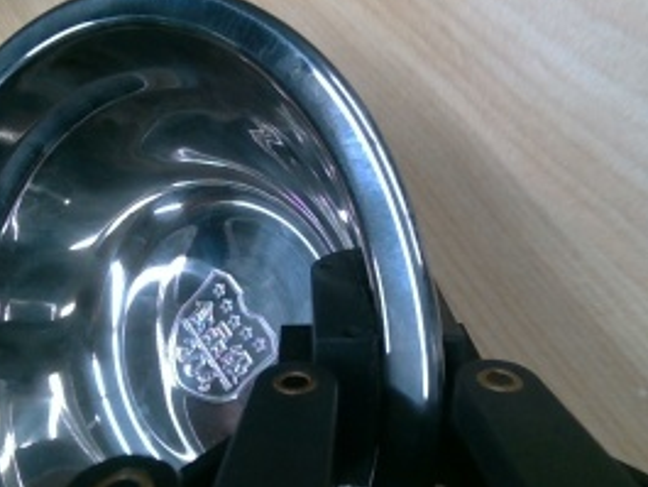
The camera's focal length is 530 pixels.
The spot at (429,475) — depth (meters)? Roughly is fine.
Approximately 0.07 m.

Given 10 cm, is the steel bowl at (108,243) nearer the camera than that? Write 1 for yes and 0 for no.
0

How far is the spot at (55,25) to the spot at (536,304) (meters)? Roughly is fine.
Approximately 0.12 m.

